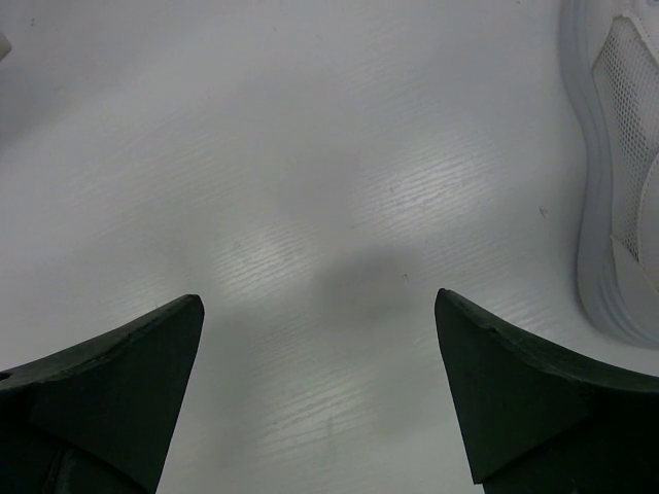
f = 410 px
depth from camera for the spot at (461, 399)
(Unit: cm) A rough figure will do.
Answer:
12
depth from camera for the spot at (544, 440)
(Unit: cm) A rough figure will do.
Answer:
7
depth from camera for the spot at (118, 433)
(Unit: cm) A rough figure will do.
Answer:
9
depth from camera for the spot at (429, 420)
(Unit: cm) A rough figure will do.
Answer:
25
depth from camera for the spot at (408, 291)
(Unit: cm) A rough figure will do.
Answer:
25
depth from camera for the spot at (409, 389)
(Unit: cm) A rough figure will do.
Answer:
25
